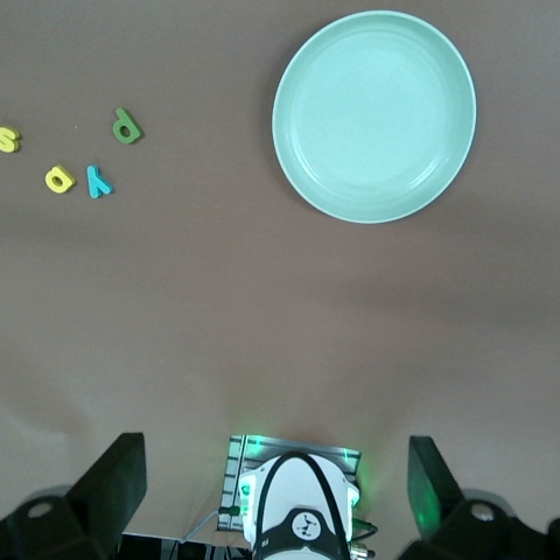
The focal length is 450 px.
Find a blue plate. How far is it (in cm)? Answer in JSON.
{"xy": [373, 119], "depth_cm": 45.2}
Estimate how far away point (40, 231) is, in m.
0.52
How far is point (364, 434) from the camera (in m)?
0.66
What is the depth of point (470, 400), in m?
0.63
